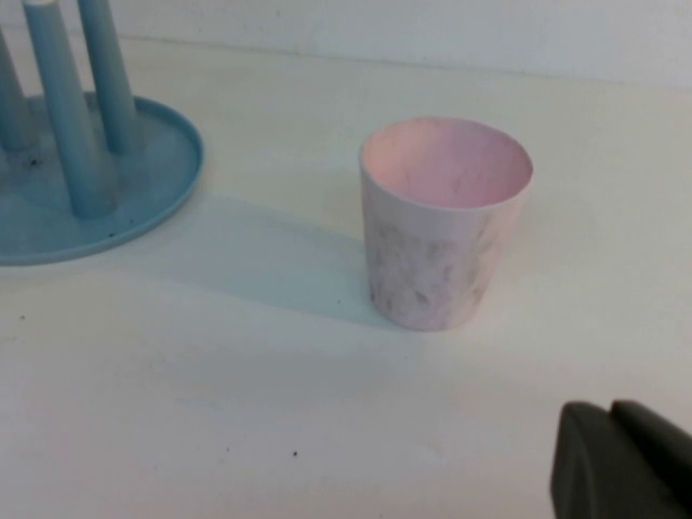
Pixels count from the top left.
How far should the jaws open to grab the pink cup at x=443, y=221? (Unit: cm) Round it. 7 cm.
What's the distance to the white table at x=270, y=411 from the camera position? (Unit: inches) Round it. 12 in.
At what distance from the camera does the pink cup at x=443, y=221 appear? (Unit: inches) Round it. 11 in.
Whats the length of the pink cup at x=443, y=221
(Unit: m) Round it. 0.11 m.
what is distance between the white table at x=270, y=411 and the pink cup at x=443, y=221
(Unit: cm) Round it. 12 cm.
